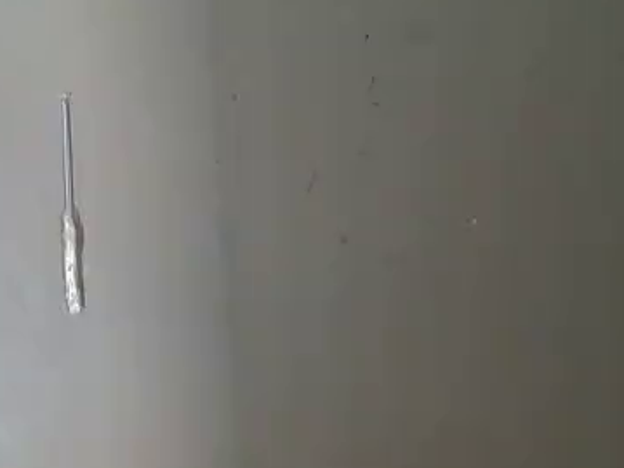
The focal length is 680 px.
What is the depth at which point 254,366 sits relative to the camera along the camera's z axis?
603 millimetres

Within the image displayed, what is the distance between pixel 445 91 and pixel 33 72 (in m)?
0.355

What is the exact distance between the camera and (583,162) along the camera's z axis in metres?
0.596

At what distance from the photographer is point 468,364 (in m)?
0.606

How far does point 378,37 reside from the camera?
1.925ft

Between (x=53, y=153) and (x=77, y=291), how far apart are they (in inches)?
4.91

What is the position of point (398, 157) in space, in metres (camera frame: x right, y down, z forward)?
(0.072, -0.064, 0.593)

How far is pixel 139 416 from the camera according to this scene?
605 millimetres

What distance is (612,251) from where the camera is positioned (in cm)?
60.1

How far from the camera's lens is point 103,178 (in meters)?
0.591

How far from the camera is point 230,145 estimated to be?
59.0 centimetres

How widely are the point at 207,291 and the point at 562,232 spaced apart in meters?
0.310

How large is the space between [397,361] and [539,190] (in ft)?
0.620

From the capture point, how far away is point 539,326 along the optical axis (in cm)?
60.5

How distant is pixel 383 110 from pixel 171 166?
18.8 centimetres

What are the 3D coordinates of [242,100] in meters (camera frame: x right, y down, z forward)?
(-0.061, -0.114, 0.588)

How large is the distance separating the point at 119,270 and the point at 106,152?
0.346 feet

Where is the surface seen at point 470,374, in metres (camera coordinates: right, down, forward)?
(0.140, 0.126, 0.607)
